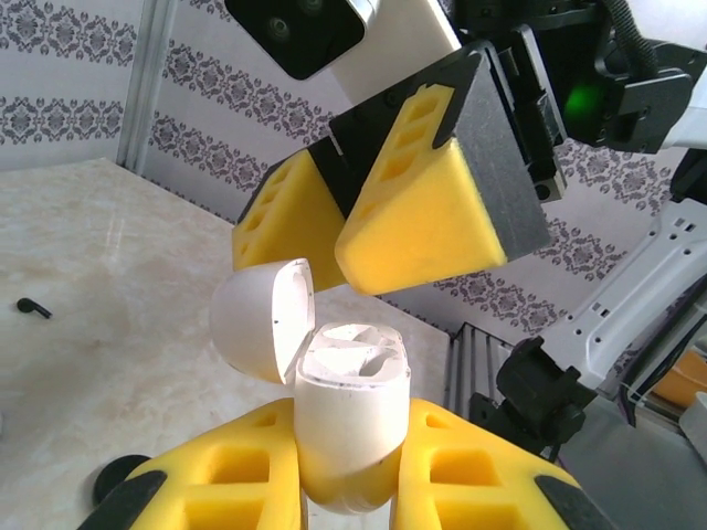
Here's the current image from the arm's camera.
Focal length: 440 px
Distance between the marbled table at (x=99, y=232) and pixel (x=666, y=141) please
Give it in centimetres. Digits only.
63.1

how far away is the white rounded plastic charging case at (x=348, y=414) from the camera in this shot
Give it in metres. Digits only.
0.068

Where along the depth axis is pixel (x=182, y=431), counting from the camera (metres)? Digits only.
0.380

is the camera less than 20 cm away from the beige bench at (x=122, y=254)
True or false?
false

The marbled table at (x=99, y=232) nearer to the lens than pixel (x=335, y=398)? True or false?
false

